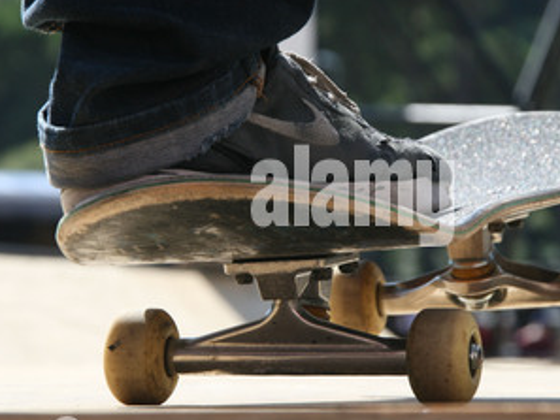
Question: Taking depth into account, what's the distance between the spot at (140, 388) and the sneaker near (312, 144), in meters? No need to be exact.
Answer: I get 0.17 meters.

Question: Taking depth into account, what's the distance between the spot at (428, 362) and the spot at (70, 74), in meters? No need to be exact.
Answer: I get 0.25 meters.

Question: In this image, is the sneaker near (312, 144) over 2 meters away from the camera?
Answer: no

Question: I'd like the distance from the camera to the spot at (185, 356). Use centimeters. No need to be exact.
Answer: It's roughly 111 centimeters from the lens.

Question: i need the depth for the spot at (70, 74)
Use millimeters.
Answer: Roughly 1024 millimeters from the viewpoint.

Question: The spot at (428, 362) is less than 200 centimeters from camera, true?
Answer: yes

